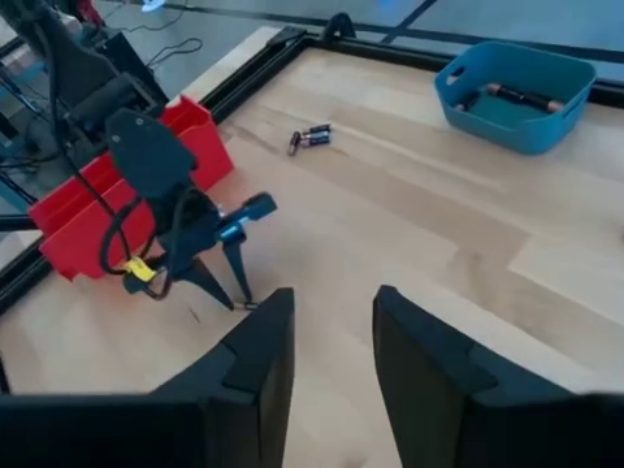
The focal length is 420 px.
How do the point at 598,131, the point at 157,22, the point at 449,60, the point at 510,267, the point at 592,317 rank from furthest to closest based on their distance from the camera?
the point at 157,22 → the point at 449,60 → the point at 598,131 → the point at 510,267 → the point at 592,317

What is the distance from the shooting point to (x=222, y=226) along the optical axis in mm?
450

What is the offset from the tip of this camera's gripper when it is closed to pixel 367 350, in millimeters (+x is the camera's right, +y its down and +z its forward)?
(45, 92, 292)

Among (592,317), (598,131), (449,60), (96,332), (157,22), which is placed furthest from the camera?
(157,22)

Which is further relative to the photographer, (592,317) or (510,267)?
(510,267)

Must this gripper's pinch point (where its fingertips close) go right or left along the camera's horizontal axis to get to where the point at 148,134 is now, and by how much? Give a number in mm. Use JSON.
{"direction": "left", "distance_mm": 146}

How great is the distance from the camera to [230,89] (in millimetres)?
782

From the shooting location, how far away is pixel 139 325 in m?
0.517

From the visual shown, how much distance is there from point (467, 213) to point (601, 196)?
12.2 cm

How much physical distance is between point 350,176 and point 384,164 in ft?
0.148

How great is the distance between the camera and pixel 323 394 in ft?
1.277

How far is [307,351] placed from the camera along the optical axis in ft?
1.379

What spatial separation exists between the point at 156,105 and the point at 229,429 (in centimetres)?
42.0

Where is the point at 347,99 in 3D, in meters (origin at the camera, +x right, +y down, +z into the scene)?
(0.054, -0.207, 0.653)

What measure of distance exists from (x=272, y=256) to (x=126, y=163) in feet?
0.689

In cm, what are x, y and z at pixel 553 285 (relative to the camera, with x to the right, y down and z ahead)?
(21.3, 4.5, 38.1)

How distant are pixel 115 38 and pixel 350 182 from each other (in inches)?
88.05

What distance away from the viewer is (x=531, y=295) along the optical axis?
382mm

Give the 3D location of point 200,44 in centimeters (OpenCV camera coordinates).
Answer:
(-82.9, -140.8, 310.7)

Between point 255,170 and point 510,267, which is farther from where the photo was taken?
point 255,170

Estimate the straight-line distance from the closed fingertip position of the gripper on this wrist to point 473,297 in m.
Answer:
0.325

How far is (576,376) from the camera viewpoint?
333 mm

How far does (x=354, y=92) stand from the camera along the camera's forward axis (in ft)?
2.158

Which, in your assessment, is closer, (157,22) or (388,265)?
(388,265)

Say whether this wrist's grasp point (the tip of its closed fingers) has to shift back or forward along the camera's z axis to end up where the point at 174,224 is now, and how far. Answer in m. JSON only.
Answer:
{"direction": "forward", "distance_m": 0.289}

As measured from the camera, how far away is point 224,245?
17.73 inches

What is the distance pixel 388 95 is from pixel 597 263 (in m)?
0.364
